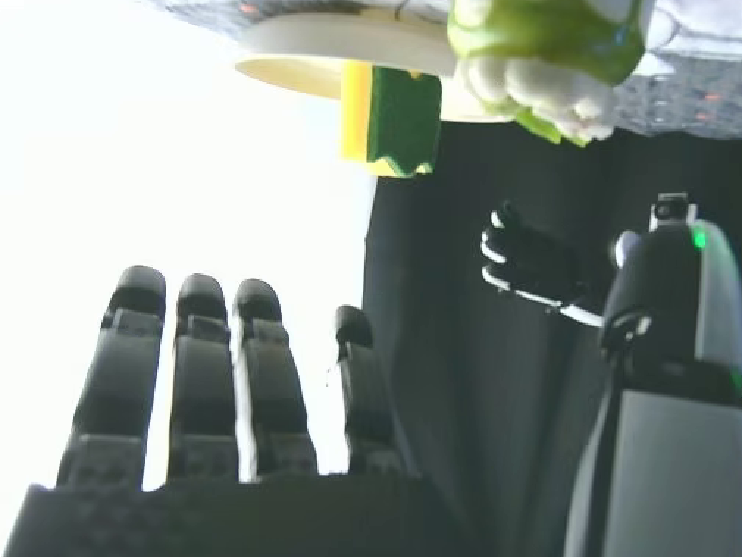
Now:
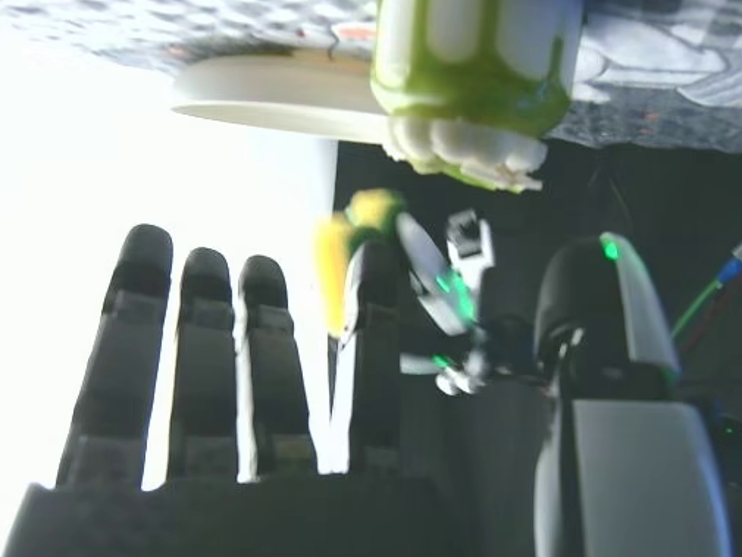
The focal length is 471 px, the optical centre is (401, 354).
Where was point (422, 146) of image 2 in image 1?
[496, 86]
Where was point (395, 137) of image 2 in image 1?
[469, 79]
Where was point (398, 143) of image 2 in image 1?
[471, 85]
